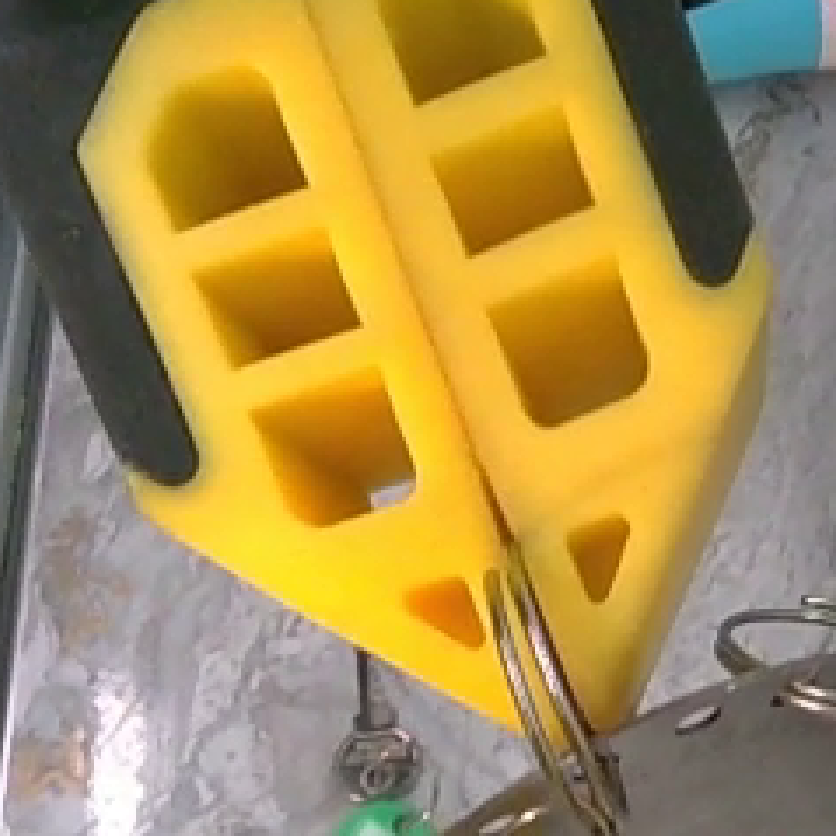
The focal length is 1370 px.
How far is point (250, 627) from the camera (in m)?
0.32
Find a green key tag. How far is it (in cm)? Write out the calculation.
Position in the image: (379, 830)
Edges: (335, 835), (432, 826)
Size in pixels = sqrt((432 - 335)^2 + (835 - 826)^2) = 97 px
True size ≈ 2.1 cm
Distance from the camera = focal length * true size / size in pixels = 1370 * 2.1 / 97 = 29.7 cm
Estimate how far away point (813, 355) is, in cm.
35.6
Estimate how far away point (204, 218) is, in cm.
10.7
